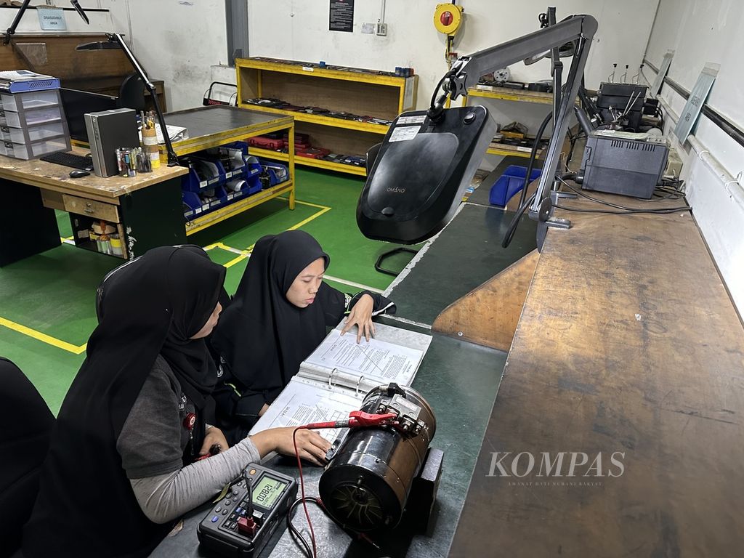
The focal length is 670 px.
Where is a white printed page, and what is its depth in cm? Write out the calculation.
Location: (368, 358)
Endpoints: (315, 349), (418, 365)
Size in the image = √((418 − 315)² + (365 − 349)²) = 104 px
Real size ≈ 26.0 cm
Depth = focal length × real size ÷ size in the image = 670 × 26.0 ÷ 104 = 167.5 cm
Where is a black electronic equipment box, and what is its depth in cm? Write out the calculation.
Location: (623, 163)
Endpoints: (581, 165), (665, 160)
Size in the image = √((665 − 581)² + (165 − 160)²) = 84 px
Real size ≈ 25.6 cm
Depth = focal length × real size ÷ size in the image = 670 × 25.6 ÷ 84 = 204.2 cm
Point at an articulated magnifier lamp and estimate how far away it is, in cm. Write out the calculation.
Location: (463, 139)
Endpoints: (363, 233), (595, 21)
Size in the image = √((595 − 363)² + (233 − 21)²) = 314 px
Real size ≈ 52.8 cm
Depth = focal length × real size ÷ size in the image = 670 × 52.8 ÷ 314 = 112.7 cm
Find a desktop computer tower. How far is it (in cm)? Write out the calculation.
Location: (110, 137)
Endpoints: (99, 176), (118, 109)
Size in the image = √((118 − 99)² + (176 − 109)²) = 70 px
Real size ≈ 27.4 cm
Depth = focal length × real size ÷ size in the image = 670 × 27.4 ÷ 70 = 262.3 cm
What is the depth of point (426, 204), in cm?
108.3
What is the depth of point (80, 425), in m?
1.30
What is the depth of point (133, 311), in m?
1.34
